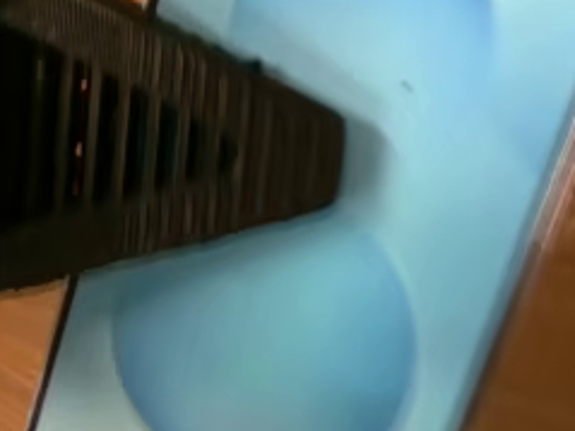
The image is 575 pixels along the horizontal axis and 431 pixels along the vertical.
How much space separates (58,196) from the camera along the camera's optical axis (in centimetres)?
11.7

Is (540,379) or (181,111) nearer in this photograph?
(181,111)

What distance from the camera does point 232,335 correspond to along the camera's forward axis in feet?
0.417

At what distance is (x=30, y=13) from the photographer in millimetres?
113

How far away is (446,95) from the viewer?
0.113 meters

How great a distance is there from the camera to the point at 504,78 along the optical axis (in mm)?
110

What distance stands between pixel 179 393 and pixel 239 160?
0.042 meters

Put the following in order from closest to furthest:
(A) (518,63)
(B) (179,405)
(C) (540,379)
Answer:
(A) (518,63) < (B) (179,405) < (C) (540,379)

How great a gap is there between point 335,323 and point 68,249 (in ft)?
0.139

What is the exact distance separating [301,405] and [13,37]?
0.071m

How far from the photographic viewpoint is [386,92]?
117 millimetres

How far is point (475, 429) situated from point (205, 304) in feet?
0.752

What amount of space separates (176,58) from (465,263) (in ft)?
0.168

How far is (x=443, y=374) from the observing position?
0.379 feet

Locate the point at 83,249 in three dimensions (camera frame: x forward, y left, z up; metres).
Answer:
(0.118, 0.031, -0.005)

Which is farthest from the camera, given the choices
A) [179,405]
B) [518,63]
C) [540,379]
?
[540,379]

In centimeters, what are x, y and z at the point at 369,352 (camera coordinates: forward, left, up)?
(12.0, -1.2, -2.1)

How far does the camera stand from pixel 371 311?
4.70 inches

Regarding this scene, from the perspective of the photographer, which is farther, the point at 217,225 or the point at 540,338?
the point at 540,338

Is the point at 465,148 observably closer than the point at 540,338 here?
Yes

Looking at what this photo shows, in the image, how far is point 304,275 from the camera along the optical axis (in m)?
0.123

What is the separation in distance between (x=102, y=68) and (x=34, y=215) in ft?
0.080

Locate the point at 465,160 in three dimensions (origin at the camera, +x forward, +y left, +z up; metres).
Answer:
(0.113, -0.026, 0.008)
